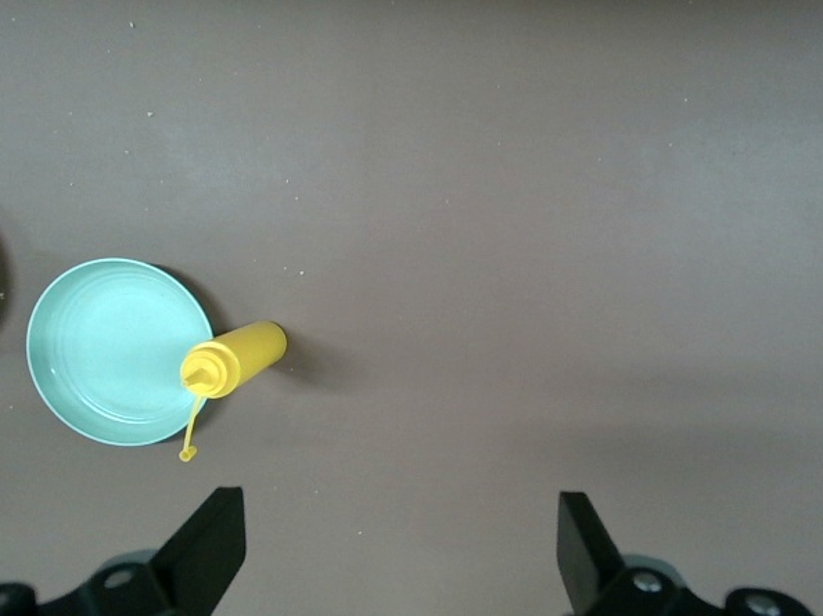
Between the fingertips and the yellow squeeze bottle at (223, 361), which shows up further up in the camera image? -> the yellow squeeze bottle at (223, 361)
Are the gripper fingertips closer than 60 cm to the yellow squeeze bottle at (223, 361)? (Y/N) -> Y
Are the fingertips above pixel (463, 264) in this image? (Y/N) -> N
